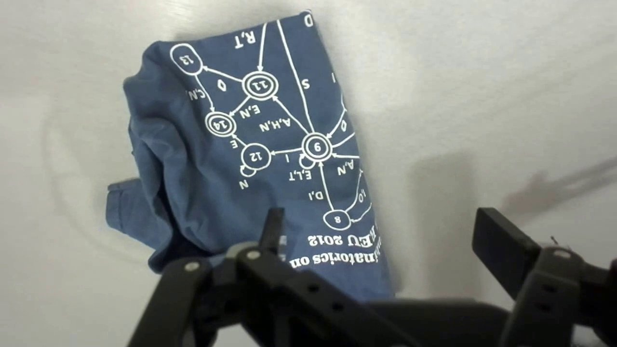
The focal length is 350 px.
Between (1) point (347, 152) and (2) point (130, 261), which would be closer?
(1) point (347, 152)

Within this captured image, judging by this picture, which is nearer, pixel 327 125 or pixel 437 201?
pixel 327 125

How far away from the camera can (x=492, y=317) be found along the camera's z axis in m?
0.09

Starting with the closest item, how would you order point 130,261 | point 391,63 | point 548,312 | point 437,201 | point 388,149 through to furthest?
1. point 548,312
2. point 391,63
3. point 388,149
4. point 437,201
5. point 130,261

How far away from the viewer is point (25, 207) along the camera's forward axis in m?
0.41

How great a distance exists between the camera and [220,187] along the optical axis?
0.33 metres

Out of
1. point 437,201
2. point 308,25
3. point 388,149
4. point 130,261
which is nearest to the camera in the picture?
point 308,25

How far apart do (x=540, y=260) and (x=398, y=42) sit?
21.6 cm

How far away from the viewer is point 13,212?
411mm

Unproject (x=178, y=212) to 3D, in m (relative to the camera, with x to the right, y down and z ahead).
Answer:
(-0.115, 0.033, 0.308)

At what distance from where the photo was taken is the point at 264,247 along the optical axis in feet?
0.40

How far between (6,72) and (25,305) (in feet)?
1.15

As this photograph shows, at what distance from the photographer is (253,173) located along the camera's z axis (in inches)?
13.06

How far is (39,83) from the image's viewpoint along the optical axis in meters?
0.33

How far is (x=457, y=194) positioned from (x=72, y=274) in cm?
48.0

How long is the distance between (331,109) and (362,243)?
14.1cm

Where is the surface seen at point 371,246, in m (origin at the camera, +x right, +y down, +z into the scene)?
(0.061, 0.072, 0.352)

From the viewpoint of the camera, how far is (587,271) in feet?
0.37

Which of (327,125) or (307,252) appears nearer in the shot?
(327,125)

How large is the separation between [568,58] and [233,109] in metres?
0.27

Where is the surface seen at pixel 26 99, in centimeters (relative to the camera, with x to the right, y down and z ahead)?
(-27.0, -7.2, 33.7)

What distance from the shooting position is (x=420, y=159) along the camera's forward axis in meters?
0.33

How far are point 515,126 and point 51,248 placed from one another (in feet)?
1.75
